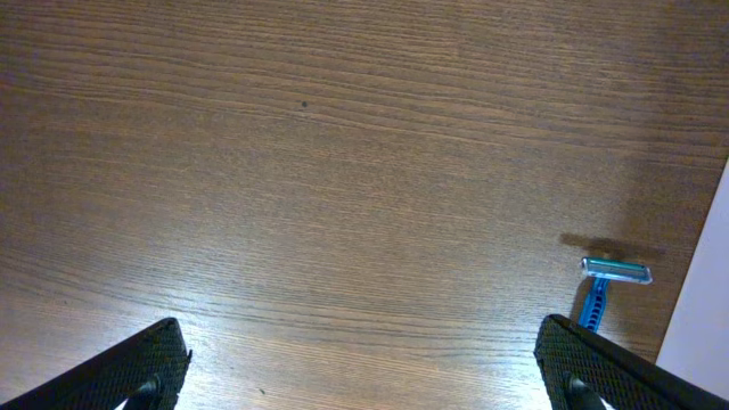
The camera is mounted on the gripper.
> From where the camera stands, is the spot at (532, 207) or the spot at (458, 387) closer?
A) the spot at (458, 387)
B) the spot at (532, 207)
B
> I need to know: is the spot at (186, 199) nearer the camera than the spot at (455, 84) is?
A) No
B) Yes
A
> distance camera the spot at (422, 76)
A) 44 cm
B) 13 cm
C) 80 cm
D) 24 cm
D
